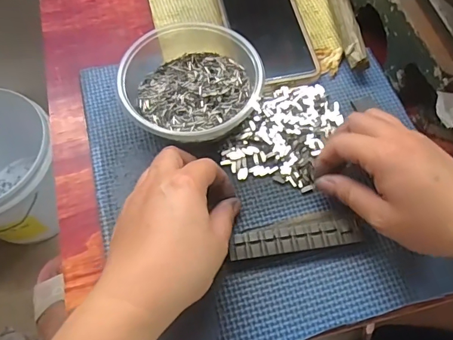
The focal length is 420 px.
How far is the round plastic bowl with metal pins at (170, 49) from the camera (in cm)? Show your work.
Edge pixels: (116, 83), (264, 83)
True size: about 12.4 cm
Size in the image = 264 - 116 = 148 px
Depth = focal length * true size / size in the image = 420 * 12.4 / 148 = 35.2 cm
